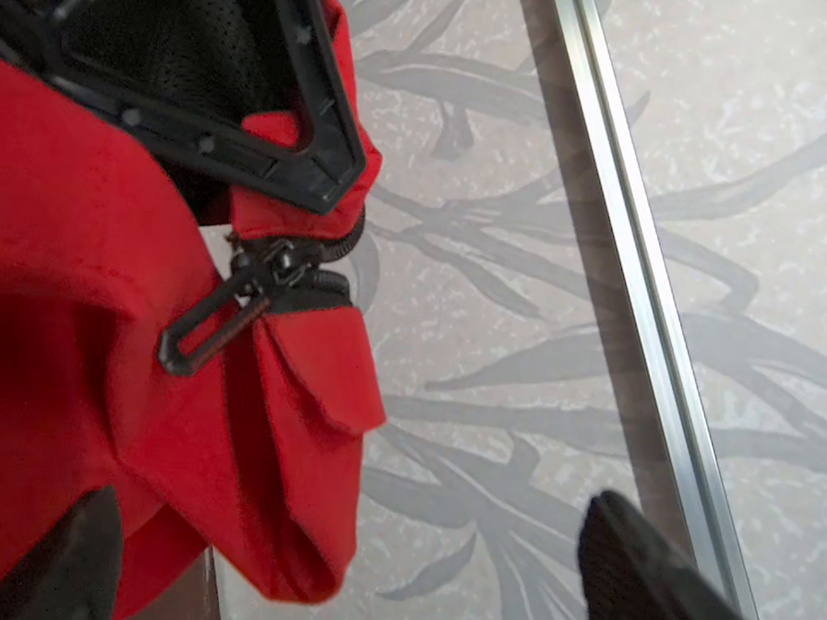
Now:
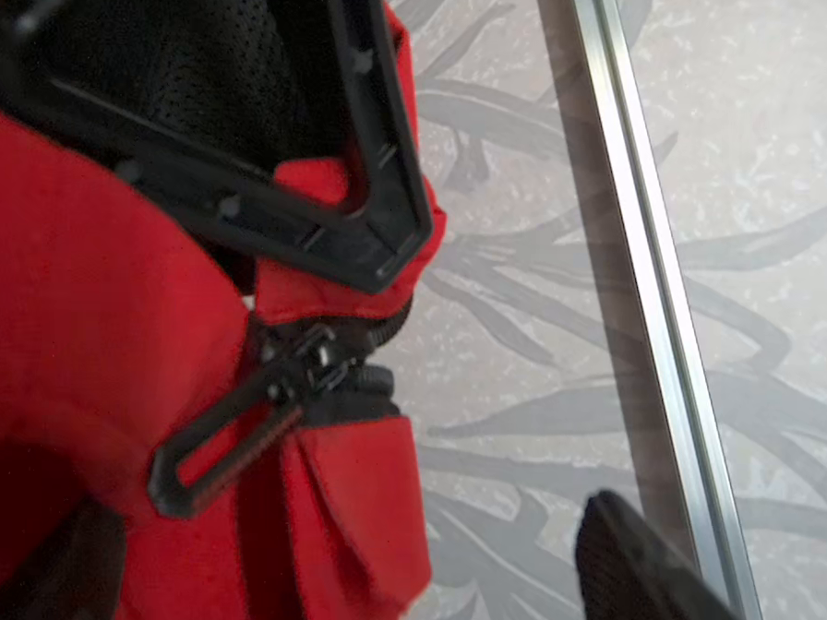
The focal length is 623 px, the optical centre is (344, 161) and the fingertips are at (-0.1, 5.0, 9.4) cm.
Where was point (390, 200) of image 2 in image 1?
[331, 141]
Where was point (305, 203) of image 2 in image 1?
[265, 143]
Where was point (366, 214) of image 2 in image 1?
[312, 151]
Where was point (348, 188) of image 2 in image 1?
[299, 133]
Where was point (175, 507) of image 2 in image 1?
[180, 368]
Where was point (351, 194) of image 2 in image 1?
[301, 137]
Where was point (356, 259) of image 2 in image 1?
[307, 187]
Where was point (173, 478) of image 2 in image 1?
[176, 350]
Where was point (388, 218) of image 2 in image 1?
[330, 155]
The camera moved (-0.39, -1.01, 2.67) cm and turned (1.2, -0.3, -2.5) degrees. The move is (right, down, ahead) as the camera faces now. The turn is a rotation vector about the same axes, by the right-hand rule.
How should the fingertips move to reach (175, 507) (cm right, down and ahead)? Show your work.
Match in image 1: (180, 368)
Lens distortion: small
Corrected for the turn = (180, 368) rotated by (-1.2, 0.3, 2.5) degrees = (173, 375)
Disparity in y = 375 − 507 = -132 px
Pixels from centre = 375 − 161 = 214 px
Depth = (focal length × move down − pixels from centre × move ahead) / disparity = (623 × (-1.01) − 214 × 2.67) / (-132) = (-629.23 − 571.38) / (-132) = -1200.61 / (-132) = 9.1 cm
Right of the camera ≈ -2.5 cm
Down from the camera ≈ 4.7 cm
From the fingertips = (right, down, depth) − fingertips = (-2.5, 4.7, 9.1) − (-0.1, 5.0, 9.4) = (-2.4, -0.3, -0.3) cm
Would closing now pinch that exact spot? maybe
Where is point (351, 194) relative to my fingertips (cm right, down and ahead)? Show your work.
Match in image 1: (301, 137)
Lens distortion: small, but non-square pixels can throw off triangulation
Depth by eye ≈ 9.8 cm
Right of the camera = (x − centre x) × depth / focal length = (351 − 344) × 9.8 / 623 = 0.1 cm
Down from the camera = (y − centre y) × depth / focal length = (194 − 161) × 9.8 / 623 = 0.5 cm
From the fingertips = (right, down, depth) − fingertips = (0.1, 0.5, 9.8) − (-0.1, 5.0, 9.4) = (0.2, -4.5, 0.4) cm
Would closing now pinch that exact spot? no
